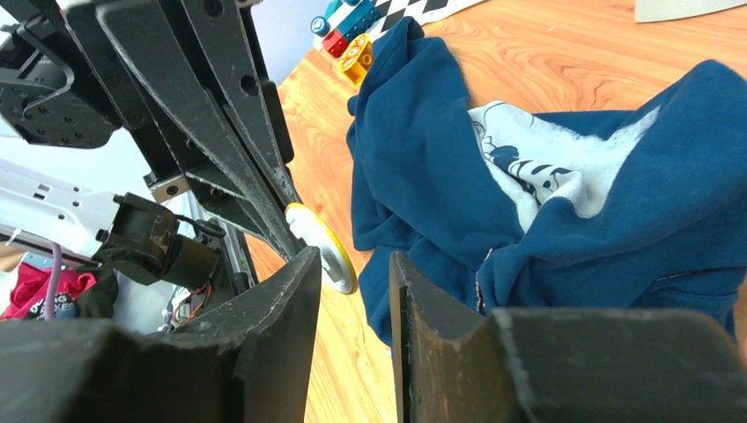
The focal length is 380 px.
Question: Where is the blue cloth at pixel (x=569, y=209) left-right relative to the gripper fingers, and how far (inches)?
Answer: 4.1 inches right to line up with the blue cloth at pixel (x=569, y=209).

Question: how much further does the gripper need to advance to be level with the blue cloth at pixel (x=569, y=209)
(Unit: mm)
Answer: 39 millimeters from the fingertips.

